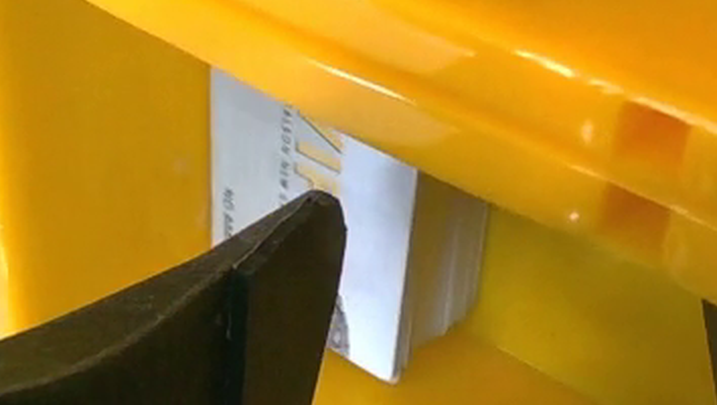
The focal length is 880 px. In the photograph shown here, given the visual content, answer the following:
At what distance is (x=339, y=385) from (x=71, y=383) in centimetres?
14.0

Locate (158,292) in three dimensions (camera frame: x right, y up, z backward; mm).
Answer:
(-21, -10, -106)

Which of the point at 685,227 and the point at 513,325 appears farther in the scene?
the point at 513,325

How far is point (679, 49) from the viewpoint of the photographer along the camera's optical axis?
87mm

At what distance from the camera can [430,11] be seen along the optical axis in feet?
0.314

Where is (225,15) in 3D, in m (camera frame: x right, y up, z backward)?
(-0.016, 0.024, -0.116)

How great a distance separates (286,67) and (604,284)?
0.346 ft

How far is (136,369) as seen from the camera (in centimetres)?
8.6

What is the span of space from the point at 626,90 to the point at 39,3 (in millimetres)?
114

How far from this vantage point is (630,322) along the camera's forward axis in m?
0.189

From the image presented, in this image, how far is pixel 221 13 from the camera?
11.7 cm

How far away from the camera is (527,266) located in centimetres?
20.2

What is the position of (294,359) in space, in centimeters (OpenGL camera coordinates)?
(-0.8, -2.2, -13.2)

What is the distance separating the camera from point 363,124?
107mm

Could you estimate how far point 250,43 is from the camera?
0.115m

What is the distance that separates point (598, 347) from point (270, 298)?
0.103 meters

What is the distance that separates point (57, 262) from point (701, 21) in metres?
0.137

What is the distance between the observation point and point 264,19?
0.373 ft

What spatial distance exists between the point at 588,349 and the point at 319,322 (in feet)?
0.275
